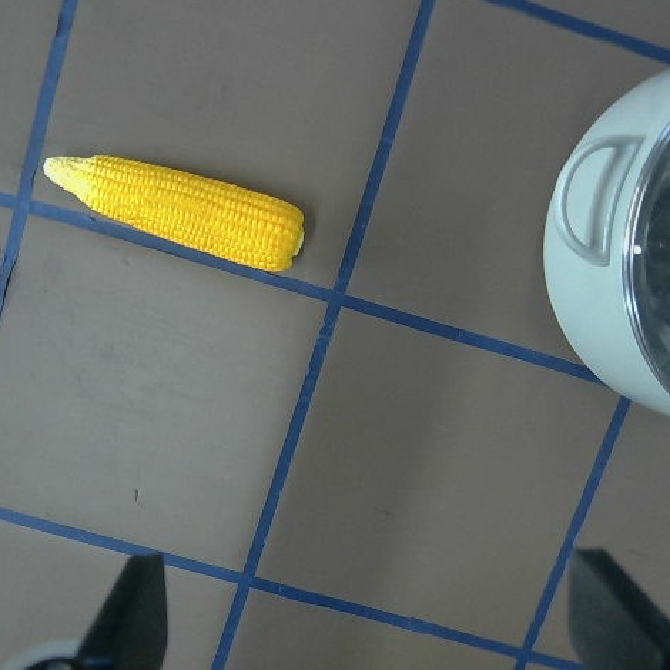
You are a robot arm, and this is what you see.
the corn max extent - 19 centimetres.
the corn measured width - 5 centimetres.
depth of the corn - 44 centimetres.
